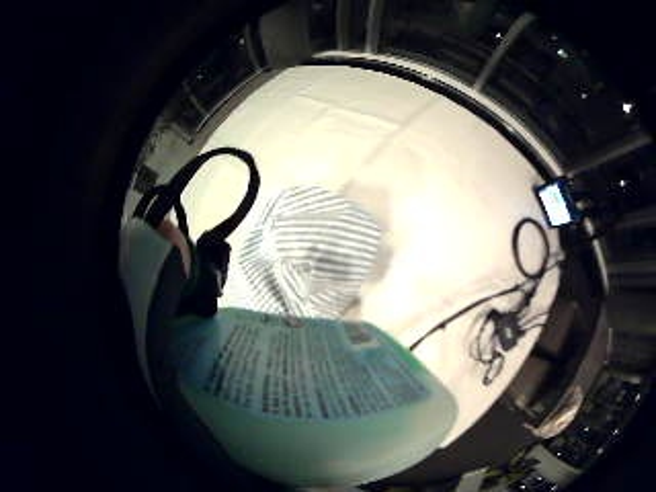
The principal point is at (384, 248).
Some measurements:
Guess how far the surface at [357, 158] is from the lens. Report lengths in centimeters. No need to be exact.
~31 cm
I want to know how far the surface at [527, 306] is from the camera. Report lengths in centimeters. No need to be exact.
~28 cm
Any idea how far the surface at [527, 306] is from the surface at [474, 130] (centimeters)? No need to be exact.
~47 cm
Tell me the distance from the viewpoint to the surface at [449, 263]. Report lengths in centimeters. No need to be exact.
~29 cm
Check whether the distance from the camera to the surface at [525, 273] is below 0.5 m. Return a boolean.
true
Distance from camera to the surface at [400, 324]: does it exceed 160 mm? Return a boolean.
true
